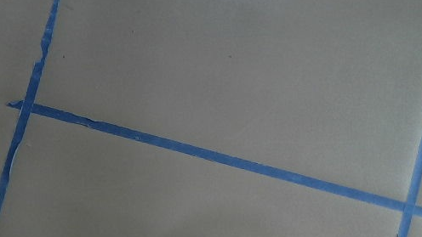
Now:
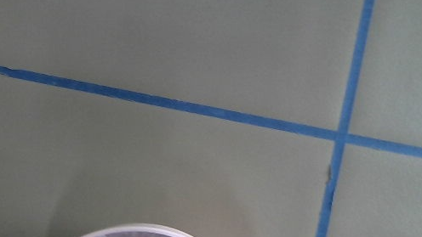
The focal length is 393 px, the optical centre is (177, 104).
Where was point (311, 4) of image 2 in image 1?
[389, 80]
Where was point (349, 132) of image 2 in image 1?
[416, 204]
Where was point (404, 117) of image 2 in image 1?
out of view
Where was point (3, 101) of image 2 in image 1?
[84, 153]
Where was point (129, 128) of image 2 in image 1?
[209, 188]
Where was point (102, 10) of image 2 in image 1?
[189, 69]
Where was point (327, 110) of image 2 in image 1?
[397, 182]
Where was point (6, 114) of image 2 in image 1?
[85, 166]
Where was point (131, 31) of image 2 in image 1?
[216, 92]
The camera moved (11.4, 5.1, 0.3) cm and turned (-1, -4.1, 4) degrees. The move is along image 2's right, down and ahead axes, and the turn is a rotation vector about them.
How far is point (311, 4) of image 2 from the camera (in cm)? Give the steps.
In image 1: (389, 80)
Lens distortion: small
Without the rotation = (389, 80) rotated by (1, 4.1, -4) degrees = (425, 56)
Shift in x = 425 - 311 = 114 px
Pixels from centre = 425 - 177 = 248 px
Depth = (focal length * move right - pixels from centre * move ahead) / shift = (393 * 11.4 - 248 * 0.3) / 114 = (4480.2 - 74.4) / 114 = 4405.8 / 114 = 38.6 cm
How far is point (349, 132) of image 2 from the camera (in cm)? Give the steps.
In image 1: (416, 204)
Lens distortion: small
Without the rotation = (416, 204) rotated by (1, 4.1, -4) degrees = (462, 183)
Shift in x = 462 - 349 = 113 px
Pixels from centre = 462 - 177 = 285 px
Depth = (focal length * move right - pixels from centre * move ahead) / shift = (393 * 11.4 - 285 * 0.3) / 113 = (4480.2 - 85.5) / 113 = 4394.7 / 113 = 38.9 cm
